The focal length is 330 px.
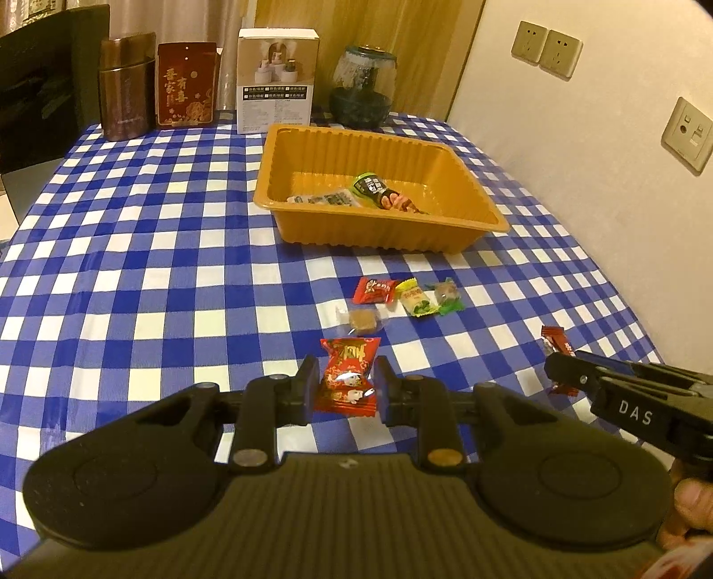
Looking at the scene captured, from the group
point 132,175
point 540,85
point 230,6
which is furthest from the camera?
point 230,6

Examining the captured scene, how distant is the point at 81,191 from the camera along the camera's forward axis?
345 millimetres

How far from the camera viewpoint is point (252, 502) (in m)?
0.047

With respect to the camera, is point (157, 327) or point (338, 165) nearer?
point (157, 327)

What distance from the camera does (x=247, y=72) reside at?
449 mm

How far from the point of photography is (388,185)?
47.1cm

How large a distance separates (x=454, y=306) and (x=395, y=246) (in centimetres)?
9.5

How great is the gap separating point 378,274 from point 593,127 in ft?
1.538

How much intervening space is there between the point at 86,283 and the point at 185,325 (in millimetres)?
127

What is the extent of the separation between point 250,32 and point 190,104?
0.165 m

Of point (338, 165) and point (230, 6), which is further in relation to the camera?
point (230, 6)

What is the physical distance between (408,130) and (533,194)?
0.299 m

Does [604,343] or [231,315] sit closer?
[231,315]

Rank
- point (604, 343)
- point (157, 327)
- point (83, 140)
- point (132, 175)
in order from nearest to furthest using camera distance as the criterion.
point (157, 327), point (604, 343), point (132, 175), point (83, 140)

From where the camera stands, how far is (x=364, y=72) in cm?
52.3

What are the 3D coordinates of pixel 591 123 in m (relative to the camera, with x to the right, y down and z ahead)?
(0.417, -0.269, 0.406)

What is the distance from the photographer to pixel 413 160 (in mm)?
468

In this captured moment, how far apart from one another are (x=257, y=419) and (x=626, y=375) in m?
0.180

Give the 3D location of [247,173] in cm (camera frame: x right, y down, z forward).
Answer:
(-14.1, -15.2, 43.9)

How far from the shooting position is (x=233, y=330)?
0.264 meters

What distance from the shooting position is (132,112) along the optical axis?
432mm

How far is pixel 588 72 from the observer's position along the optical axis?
0.376m

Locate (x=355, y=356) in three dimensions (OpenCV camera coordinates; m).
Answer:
(0.004, 0.036, 0.155)
